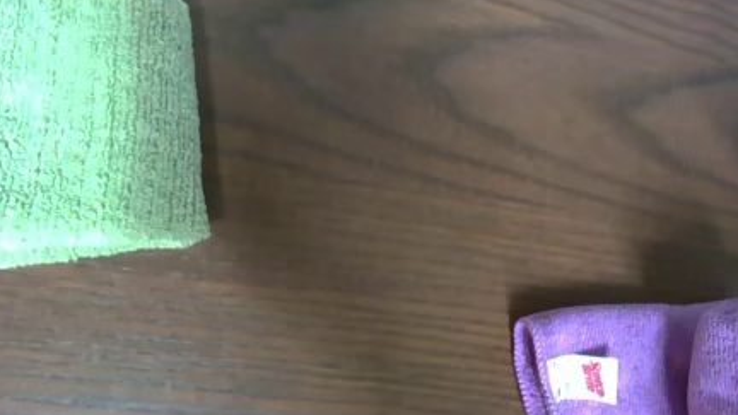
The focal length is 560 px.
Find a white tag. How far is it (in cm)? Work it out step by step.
Pixel: (583, 376)
Edge pixels: (549, 376), (618, 381)
Apparent size = sqrt((618 - 549)^2 + (381 - 376)^2) = 69 px
Real size: about 3.1 cm
Depth = focal length * real size / apparent size = 560 * 3.1 / 69 = 25.2 cm
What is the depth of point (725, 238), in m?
0.303
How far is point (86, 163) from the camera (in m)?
0.195
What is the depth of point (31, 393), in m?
0.217
